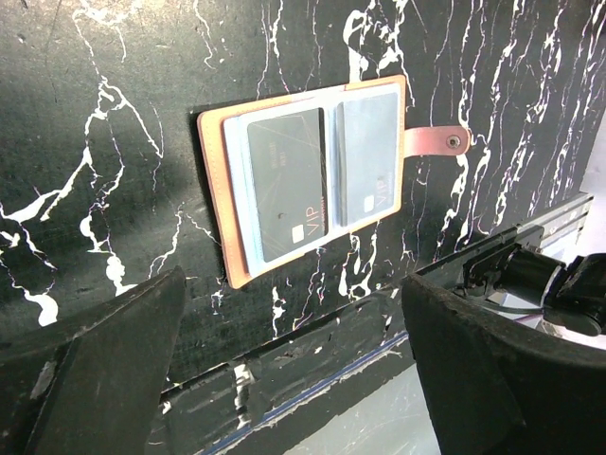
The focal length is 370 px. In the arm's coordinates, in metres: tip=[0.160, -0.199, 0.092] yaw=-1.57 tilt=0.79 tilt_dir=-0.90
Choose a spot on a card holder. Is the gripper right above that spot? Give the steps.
Card holder: at (216, 190)
Going straight down, the gripper lands at: (205, 219)
Offset right in the image ≈ 0.003 m
Offset up in the image ≈ 0.019 m
Image right, in the arm's axes = (cos(yaw), sin(yaw)) = (cos(-1.57), sin(-1.57)) = (0.001, -1.000)
Image up, in the arm's axes = (-sin(yaw), cos(yaw)) = (1.000, 0.001)
Move = offset right · image right + offset up · image up = 0.003 · (0.001, -1.000) + 0.019 · (1.000, 0.001) = (0.019, -0.003) m
Target = tip + move = (0.160, -0.199) + (0.019, -0.003) = (0.179, -0.202) m
Length of the move = √(0.019² + (-0.003)²) = 0.019 m
Lined up (within 0.02 m)? 0.019 < 0.02, so yes
